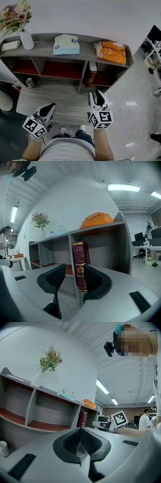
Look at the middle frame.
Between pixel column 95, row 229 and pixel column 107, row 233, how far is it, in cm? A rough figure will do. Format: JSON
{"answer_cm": 14}

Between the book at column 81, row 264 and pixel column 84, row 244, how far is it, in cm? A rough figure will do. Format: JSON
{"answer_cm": 8}

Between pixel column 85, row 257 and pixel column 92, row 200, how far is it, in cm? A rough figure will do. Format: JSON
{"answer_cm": 45}

